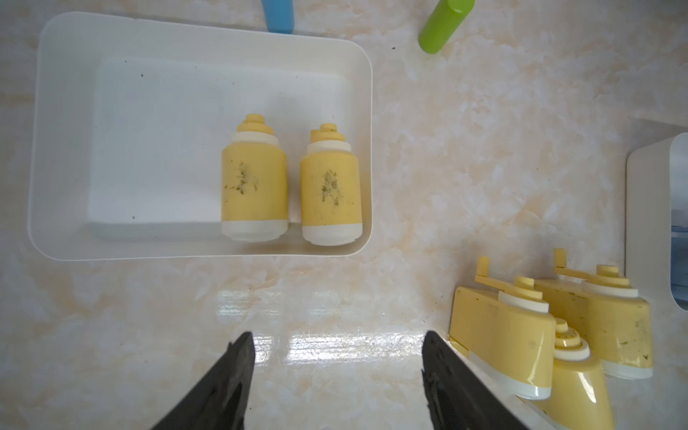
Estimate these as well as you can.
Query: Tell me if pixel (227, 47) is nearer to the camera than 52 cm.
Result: yes
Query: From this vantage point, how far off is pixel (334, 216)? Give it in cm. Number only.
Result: 17
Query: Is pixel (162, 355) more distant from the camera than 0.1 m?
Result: yes
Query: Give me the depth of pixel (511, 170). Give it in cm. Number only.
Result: 28
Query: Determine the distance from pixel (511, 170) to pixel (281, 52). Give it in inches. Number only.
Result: 11
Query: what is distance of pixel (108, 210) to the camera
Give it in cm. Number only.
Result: 22
